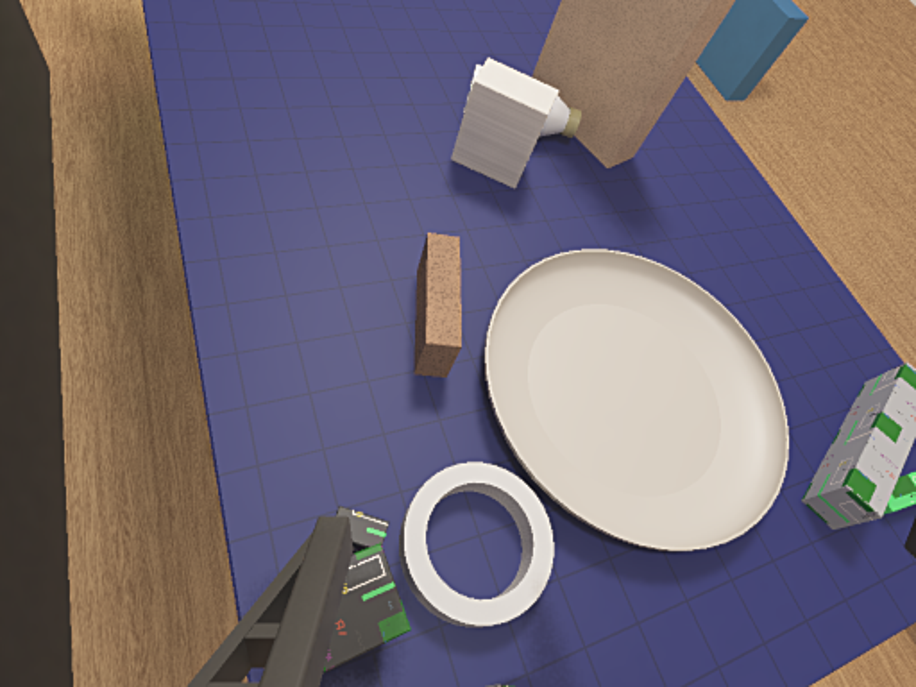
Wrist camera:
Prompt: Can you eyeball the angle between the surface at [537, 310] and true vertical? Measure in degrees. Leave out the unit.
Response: 74

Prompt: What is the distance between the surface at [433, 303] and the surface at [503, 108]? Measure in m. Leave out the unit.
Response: 0.221

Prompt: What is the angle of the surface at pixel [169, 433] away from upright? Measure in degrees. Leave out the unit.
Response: 90

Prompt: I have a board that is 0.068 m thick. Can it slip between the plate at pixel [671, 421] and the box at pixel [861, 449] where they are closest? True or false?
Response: False.

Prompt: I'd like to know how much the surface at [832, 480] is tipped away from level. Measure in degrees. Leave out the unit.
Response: 90

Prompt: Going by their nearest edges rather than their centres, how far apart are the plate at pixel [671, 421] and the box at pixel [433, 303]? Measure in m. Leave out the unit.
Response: 0.025

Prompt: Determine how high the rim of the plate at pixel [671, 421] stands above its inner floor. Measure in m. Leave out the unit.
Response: 0.027

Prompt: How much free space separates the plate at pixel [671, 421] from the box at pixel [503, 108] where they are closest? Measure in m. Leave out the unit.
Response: 0.109

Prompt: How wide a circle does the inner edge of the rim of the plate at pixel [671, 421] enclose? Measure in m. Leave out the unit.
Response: 0.272

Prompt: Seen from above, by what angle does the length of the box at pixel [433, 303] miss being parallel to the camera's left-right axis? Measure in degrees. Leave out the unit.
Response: 89

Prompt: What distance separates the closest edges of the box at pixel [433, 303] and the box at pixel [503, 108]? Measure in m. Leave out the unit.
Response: 0.145

